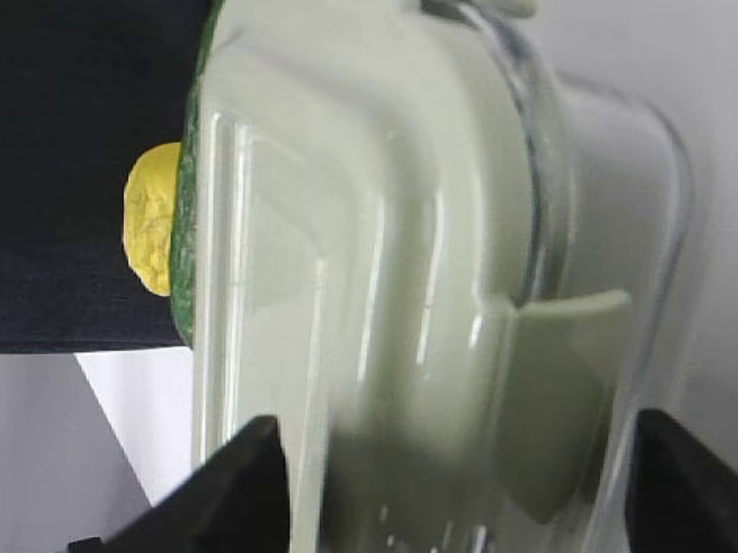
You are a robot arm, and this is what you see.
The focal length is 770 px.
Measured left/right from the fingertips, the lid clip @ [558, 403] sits 0.013 meters to the right.
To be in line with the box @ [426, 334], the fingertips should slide 0.003 meters to the left.
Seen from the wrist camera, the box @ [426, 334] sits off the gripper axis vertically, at 0.031 meters up.
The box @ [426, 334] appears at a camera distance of 0.095 meters.
